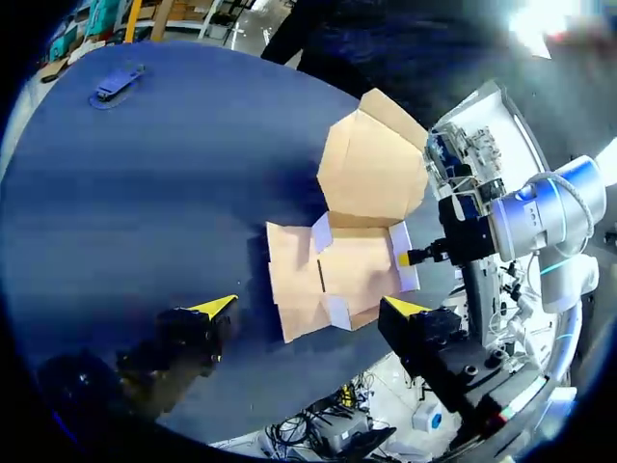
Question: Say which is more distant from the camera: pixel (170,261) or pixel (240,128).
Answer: pixel (240,128)

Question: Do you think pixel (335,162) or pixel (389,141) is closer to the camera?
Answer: pixel (335,162)

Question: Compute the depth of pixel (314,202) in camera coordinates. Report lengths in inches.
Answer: around 11.9 inches

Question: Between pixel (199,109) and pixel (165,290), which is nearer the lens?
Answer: pixel (165,290)

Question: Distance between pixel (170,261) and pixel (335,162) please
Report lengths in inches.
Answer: around 8.3 inches

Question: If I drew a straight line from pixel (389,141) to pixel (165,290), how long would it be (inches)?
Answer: around 13.2 inches

